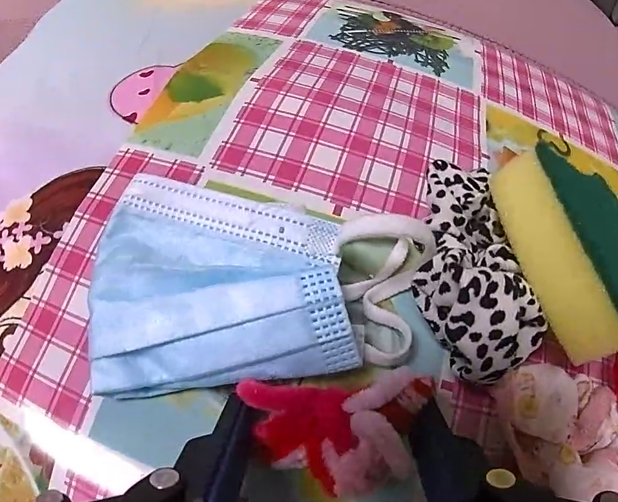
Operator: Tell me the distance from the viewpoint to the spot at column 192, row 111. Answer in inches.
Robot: 7.5
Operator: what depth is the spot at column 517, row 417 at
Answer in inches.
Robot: 4.5
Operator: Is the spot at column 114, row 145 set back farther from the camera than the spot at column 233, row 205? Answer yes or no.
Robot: Yes
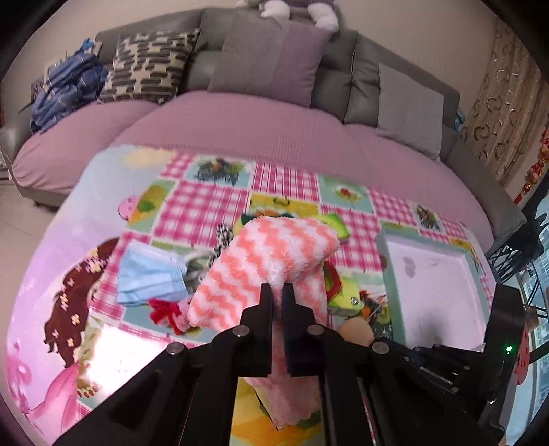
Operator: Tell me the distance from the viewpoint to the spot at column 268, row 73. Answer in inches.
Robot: 24.1
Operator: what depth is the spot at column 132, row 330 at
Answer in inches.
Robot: 6.9
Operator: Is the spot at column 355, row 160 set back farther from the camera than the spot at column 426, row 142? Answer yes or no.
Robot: No
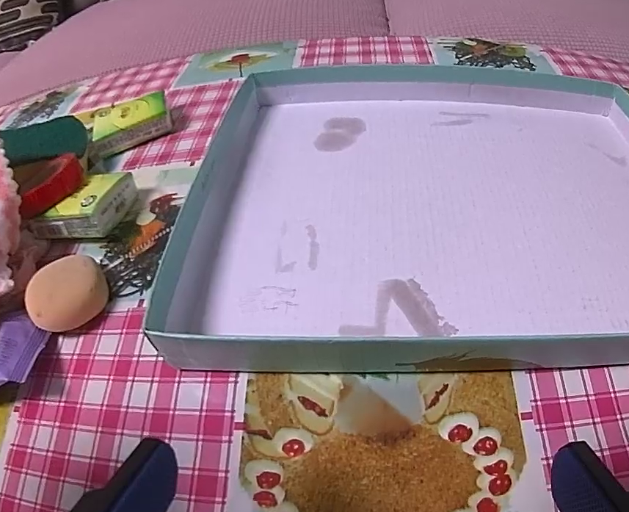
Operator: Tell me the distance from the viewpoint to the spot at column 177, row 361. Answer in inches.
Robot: 7.4
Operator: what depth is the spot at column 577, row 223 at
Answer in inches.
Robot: 8.8
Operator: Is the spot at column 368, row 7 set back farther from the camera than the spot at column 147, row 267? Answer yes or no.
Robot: Yes
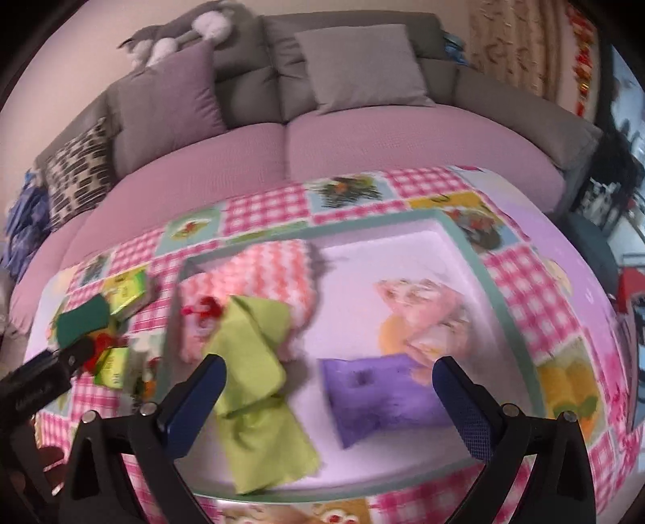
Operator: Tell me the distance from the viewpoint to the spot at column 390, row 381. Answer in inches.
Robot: 5.8
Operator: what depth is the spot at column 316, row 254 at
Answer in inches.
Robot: 10.3
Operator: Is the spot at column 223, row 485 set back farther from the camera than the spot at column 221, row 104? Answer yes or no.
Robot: No
